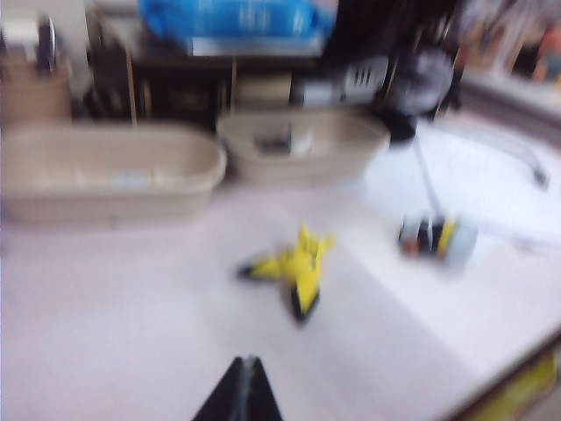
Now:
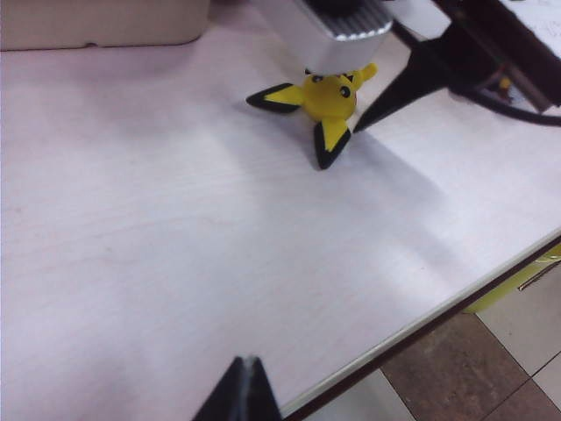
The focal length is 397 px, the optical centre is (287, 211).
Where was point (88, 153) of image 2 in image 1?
[107, 320]
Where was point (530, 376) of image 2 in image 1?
out of view
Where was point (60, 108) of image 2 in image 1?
[87, 280]
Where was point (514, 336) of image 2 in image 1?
out of view
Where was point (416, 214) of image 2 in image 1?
[375, 367]
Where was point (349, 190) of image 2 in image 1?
[319, 346]
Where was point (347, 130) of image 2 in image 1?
[316, 294]
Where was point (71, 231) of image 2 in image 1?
[90, 390]
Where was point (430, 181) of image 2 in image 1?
[385, 337]
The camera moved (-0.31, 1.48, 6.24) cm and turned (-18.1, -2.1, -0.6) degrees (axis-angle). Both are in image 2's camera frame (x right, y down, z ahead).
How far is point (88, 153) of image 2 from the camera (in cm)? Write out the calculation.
In image 1: (107, 320)
Lens distortion: small
Corrected for the turn = (107, 320) rotated by (18.1, 2.1, 0.6) degrees = (130, 190)
Disparity in x = 130 - 88 = 42 px
Pixels from centre = 130 - 287 = -157 px
Depth = (focal length * move right - pixels from centre * move ahead) / disparity = (397 * (-0.31) - (-157) * 6.24) / 42 = (-123.07 - (-979.68)) / 42 = 856.61 / 42 = 20.4 cm
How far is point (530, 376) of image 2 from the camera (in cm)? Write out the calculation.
In image 1: out of view, so can't triangulate
Depth by eye ≈ 93.4 cm
